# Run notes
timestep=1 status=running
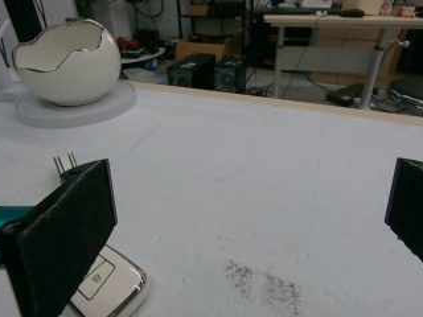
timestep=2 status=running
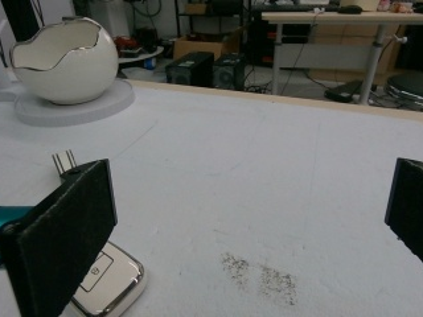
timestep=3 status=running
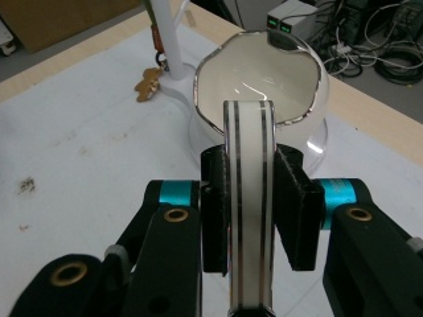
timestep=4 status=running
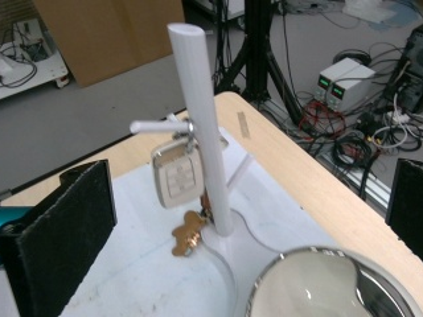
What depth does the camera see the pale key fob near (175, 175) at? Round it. 0.22 m
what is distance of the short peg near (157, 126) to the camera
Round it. 0.19 m
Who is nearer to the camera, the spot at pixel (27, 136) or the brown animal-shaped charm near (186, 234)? the brown animal-shaped charm near (186, 234)
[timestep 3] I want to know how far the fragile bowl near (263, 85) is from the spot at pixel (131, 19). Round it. 0.38 m
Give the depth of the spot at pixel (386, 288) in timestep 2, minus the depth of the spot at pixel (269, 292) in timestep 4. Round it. -0.07 m
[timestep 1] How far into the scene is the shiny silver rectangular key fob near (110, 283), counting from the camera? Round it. 0.17 m
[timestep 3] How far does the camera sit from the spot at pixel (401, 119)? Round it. 0.37 m
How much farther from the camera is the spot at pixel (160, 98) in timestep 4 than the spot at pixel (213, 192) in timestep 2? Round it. 1.33 m
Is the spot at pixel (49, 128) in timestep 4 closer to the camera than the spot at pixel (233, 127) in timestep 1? no
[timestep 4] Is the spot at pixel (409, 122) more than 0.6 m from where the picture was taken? yes
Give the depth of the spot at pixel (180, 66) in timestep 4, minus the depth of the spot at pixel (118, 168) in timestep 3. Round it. -0.17 m
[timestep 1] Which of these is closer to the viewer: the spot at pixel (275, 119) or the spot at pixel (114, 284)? the spot at pixel (114, 284)
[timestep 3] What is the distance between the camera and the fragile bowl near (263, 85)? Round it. 0.33 m
